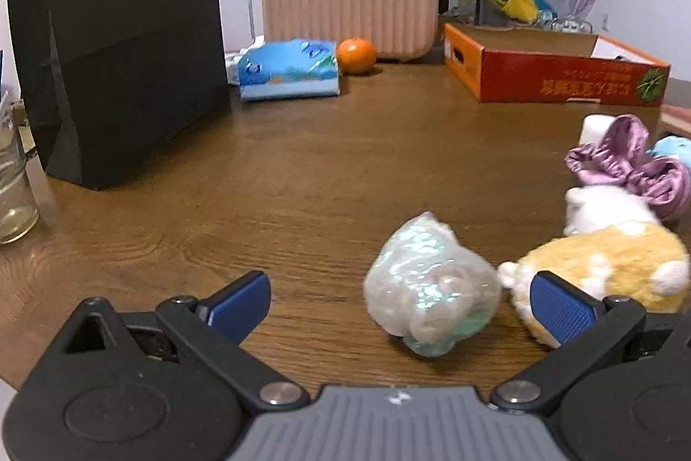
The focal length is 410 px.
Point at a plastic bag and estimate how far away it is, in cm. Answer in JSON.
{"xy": [432, 292], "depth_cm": 16.9}
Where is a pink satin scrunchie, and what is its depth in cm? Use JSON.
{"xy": [620, 160], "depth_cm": 31.2}
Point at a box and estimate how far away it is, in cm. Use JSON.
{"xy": [499, 64], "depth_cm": 49.6}
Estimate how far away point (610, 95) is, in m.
0.539
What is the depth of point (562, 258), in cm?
18.5
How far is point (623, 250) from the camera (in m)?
0.185
